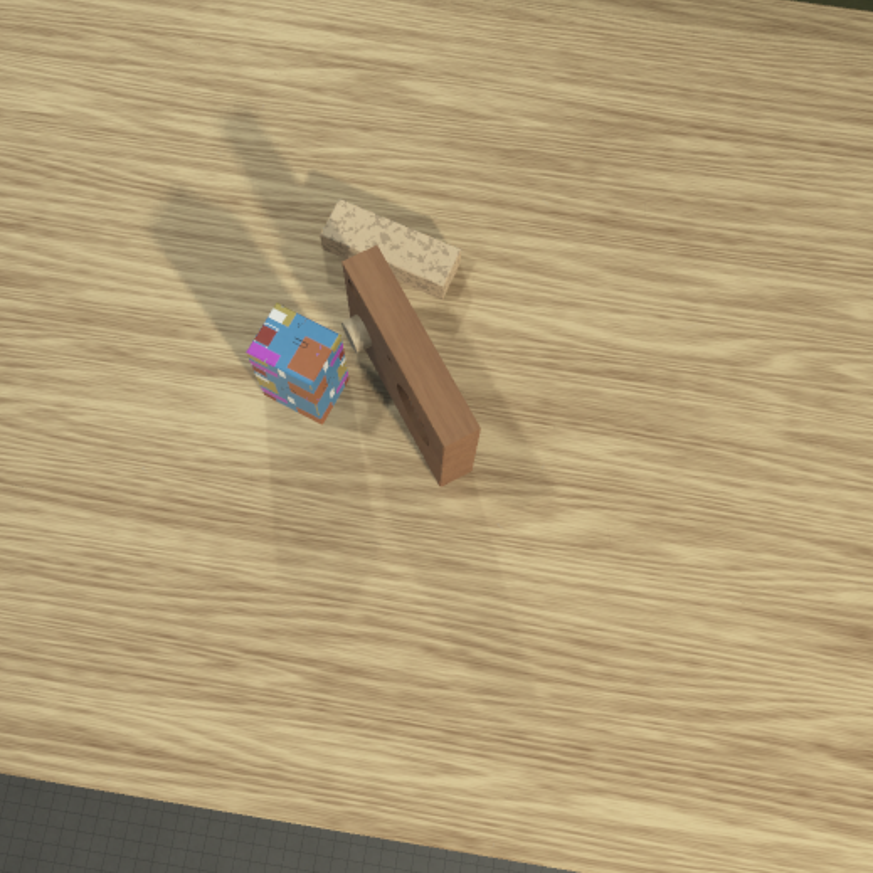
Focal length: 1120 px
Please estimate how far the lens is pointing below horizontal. 75 degrees
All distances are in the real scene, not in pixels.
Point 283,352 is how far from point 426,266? 135 mm
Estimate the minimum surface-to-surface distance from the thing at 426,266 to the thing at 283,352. 76 mm
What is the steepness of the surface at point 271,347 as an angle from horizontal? 0 degrees
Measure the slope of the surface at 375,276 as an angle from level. 0 degrees
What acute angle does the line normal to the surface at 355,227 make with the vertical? 0 degrees
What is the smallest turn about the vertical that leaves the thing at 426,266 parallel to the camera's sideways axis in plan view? 24 degrees
